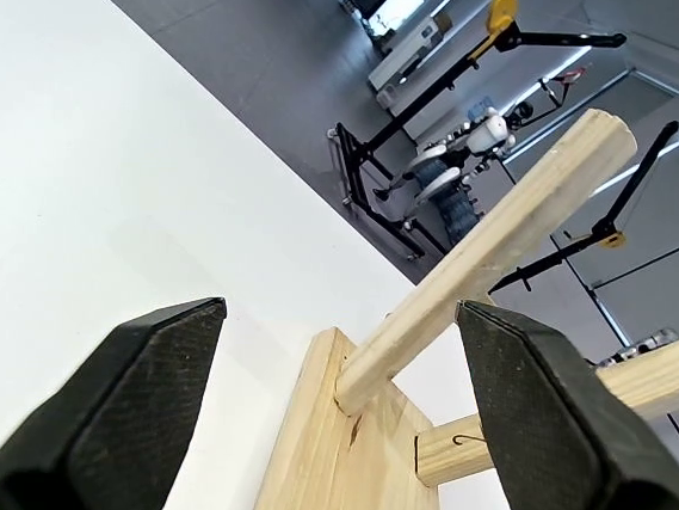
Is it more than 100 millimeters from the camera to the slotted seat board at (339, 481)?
Yes
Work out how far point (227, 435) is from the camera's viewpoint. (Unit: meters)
Approximately 0.201 meters
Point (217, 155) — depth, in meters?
Approximately 0.342 meters
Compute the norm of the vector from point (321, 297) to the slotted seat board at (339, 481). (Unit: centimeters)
Approximately 16.6 centimeters
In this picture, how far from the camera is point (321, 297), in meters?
Approximately 0.345 meters
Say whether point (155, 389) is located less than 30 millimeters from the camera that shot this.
No
